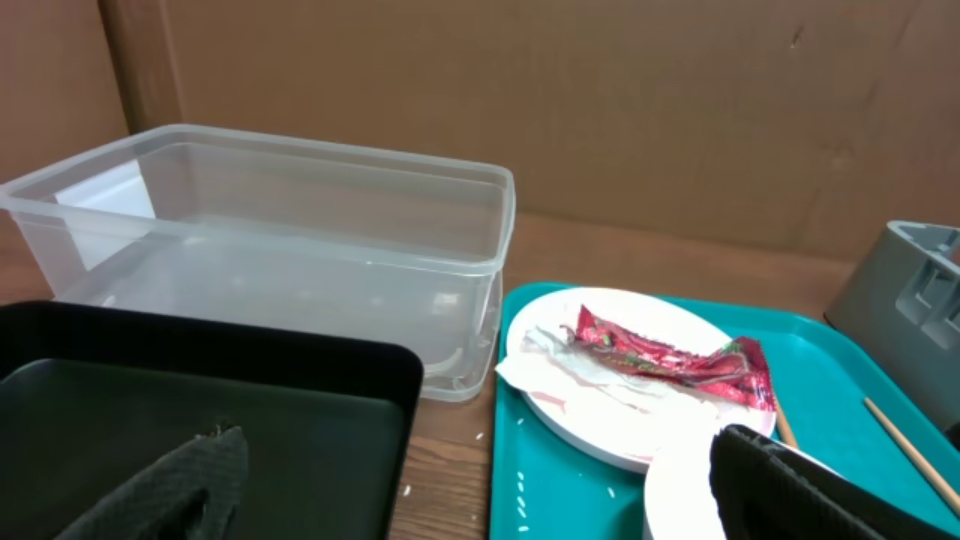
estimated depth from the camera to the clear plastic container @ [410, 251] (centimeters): 47.4
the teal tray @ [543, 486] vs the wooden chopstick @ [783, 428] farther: wooden chopstick
